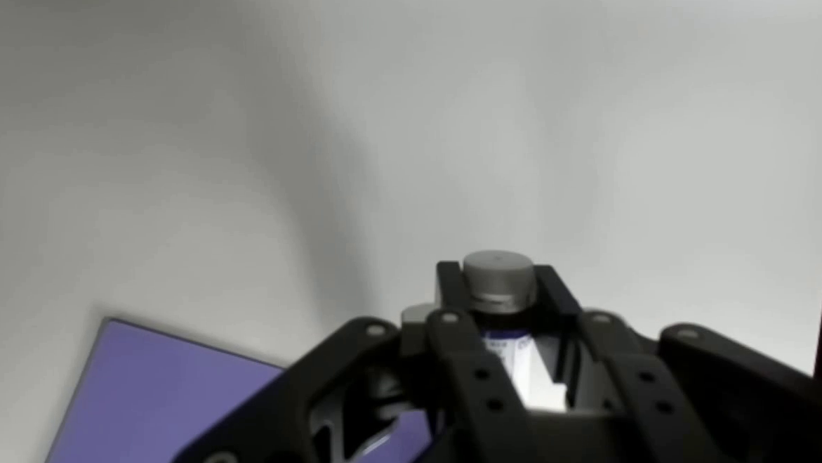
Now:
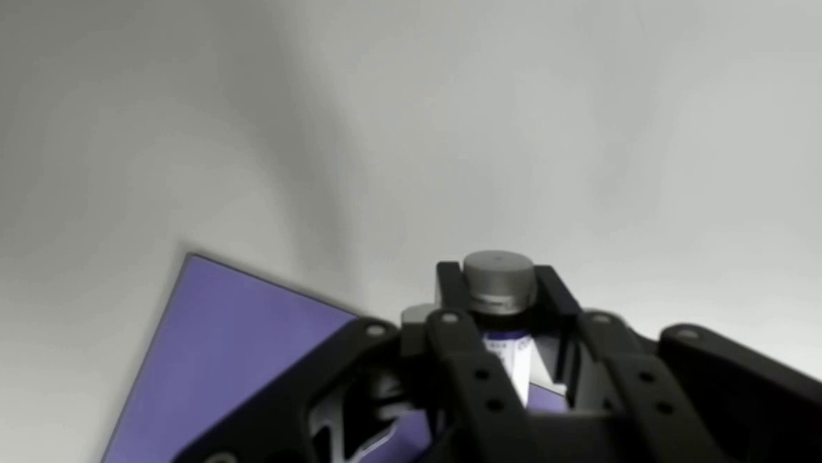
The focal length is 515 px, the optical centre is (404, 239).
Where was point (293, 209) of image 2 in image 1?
[229, 259]
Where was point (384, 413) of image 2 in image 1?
on the gripper
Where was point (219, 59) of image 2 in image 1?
[136, 92]
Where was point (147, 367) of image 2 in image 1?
[56, 452]
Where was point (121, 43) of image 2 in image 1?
[12, 74]
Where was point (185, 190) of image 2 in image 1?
[99, 243]
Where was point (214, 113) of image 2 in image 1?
[132, 154]
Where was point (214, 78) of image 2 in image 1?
[131, 114]
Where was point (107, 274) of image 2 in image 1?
[2, 346]
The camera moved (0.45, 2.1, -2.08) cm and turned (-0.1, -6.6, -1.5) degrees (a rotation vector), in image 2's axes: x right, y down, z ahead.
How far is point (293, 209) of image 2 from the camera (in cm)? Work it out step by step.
Same point in image 1: (229, 259)
Lens distortion: small
Without the rotation = (229, 259) rotated by (0.1, 6.6, 1.5) degrees = (293, 254)
Parallax in y = 254 - 209 = 45 px
Pixels from centre = 254 - 239 = 15 px
Depth = (focal length * move down - pixels from centre * move ahead) / parallax = (515 * 2.1 - 15 * (-2.08)) / 45 = (1081.5 - (-31.2)) / 45 = 1112.7 / 45 = 24.7 cm
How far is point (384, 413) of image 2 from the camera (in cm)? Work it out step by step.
Same point in image 1: it moves with the camera, so can't triangulate
Depth ~ 12.1 cm
